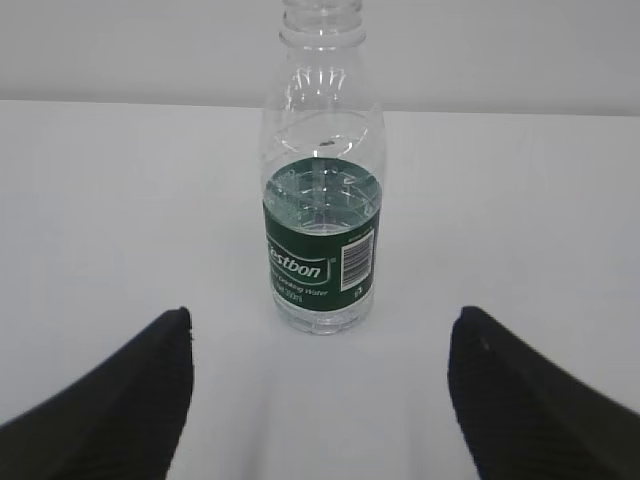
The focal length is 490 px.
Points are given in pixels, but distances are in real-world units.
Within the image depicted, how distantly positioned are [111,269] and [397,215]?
0.640ft

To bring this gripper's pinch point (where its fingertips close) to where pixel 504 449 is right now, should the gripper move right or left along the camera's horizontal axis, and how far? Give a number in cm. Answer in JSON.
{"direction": "right", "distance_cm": 3.4}

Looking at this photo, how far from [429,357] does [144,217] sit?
22.0cm

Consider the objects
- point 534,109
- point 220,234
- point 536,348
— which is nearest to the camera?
point 536,348

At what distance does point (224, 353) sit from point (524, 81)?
0.376m

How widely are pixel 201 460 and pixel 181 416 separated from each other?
130 millimetres

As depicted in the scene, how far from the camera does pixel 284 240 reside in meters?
0.229

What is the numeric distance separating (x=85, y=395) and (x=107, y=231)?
28.5cm

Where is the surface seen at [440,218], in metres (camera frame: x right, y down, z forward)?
(0.084, -0.002, 0.348)

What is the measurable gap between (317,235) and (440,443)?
11.1 cm

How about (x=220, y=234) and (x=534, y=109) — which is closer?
(x=220, y=234)

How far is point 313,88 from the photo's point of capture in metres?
0.193

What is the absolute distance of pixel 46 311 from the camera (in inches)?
11.35

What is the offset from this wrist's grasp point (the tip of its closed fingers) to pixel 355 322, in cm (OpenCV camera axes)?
(2.0, 3.1, 15.2)

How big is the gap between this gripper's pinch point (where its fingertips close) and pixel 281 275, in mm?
129

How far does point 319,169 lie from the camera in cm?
20.6

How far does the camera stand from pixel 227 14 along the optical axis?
44.3cm

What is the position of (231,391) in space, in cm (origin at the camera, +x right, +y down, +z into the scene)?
(-4.6, 8.5, 24.8)

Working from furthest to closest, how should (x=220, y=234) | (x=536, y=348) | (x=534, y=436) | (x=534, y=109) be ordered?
(x=534, y=109) > (x=220, y=234) > (x=536, y=348) > (x=534, y=436)

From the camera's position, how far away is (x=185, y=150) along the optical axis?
0.422 metres

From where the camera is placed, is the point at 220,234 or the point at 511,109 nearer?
the point at 220,234

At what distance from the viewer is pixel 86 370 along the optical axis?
10.16 inches

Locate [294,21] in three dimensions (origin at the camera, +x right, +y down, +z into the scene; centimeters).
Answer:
(-1.0, -7.3, 18.0)

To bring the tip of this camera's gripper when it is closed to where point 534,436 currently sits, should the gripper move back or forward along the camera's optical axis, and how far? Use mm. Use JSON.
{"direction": "back", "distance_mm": 44}

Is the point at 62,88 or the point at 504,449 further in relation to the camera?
the point at 62,88

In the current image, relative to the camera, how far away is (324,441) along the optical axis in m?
0.228

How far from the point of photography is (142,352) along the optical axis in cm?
9.5
